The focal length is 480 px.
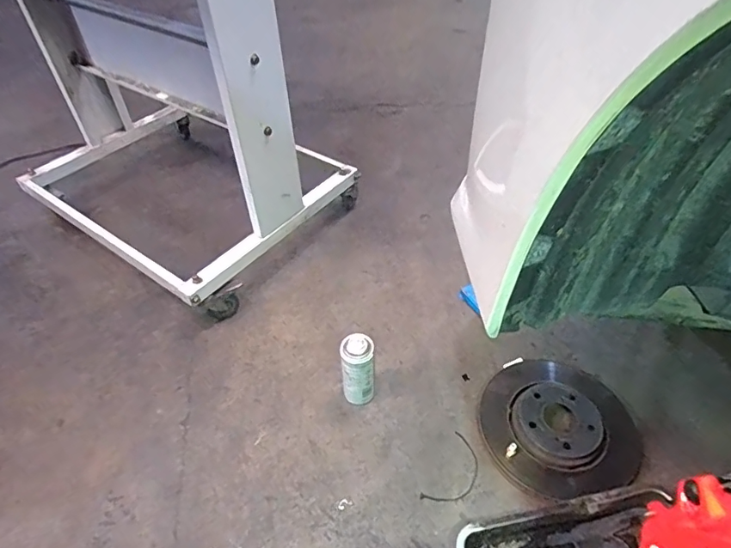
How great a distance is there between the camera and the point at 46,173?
1447 mm

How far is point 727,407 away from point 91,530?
121.9cm

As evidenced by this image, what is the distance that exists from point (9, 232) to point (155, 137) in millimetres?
556

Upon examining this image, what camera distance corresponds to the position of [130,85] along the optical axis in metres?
1.266

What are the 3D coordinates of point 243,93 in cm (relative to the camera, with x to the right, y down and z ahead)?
(-24.2, -36.0, 95.6)

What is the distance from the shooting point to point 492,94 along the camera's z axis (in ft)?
1.991

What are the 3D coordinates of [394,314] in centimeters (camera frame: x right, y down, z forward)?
(7.0, 9.9, 116.3)

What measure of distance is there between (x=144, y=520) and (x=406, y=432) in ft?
1.617

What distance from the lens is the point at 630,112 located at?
0.306 metres

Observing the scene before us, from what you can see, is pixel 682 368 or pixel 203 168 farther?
pixel 203 168

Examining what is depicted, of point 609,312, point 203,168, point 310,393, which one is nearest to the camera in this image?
point 609,312

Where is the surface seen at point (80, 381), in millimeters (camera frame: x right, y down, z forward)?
(-628, 238, 1058)

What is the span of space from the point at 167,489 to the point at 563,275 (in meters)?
0.773

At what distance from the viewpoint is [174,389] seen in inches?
40.70

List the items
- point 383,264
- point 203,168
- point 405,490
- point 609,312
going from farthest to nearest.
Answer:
point 203,168 > point 383,264 > point 405,490 > point 609,312

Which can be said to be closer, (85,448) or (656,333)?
(85,448)

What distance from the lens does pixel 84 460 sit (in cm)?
92.1

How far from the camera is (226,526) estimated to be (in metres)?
0.829

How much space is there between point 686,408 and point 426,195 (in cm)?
86.4

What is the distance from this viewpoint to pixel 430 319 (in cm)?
114.8

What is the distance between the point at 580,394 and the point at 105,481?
0.916m

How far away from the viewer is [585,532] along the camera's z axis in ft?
2.651

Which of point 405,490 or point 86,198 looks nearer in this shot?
point 405,490
